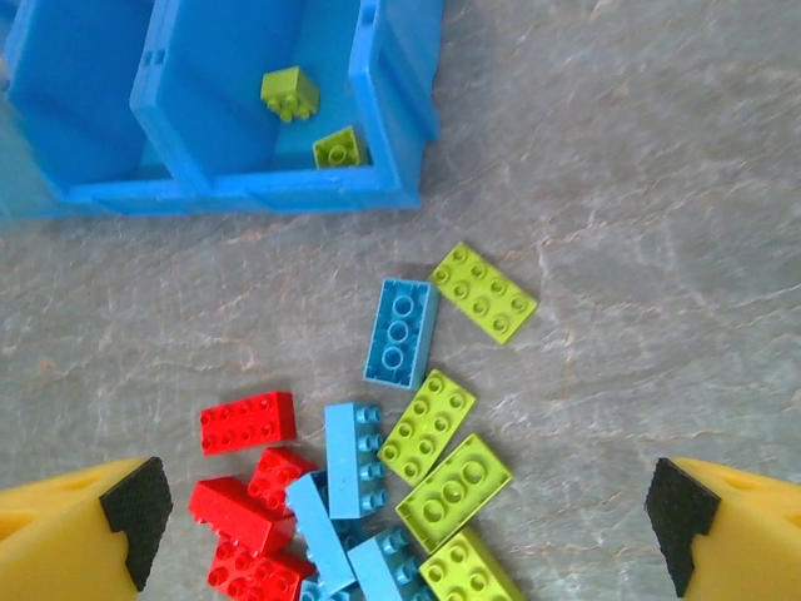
Prompt: Keeping the gripper fixed, which way in the image must the yellow-green lego at pixel (x=488, y=297) be moved to line up with it: left or right?
A: left
B: right
Response: A

Prompt: Are the gripper's fingertips right or left of the yellow-green brick at pixel (x=468, y=478) from this viewpoint?
A: left
B: right
Response: A

Prompt: To get to the blue brick at pixel (x=407, y=303), does the yellow-green brick at pixel (x=468, y=478) need to travel up or down in the frame?
A: down
B: up
Response: B

Prompt: To get the yellow-green brick at pixel (x=468, y=478) to the yellow-green lego at pixel (x=488, y=297), which way does it have to go in the frame: down or up?
A: down
B: up
Response: B

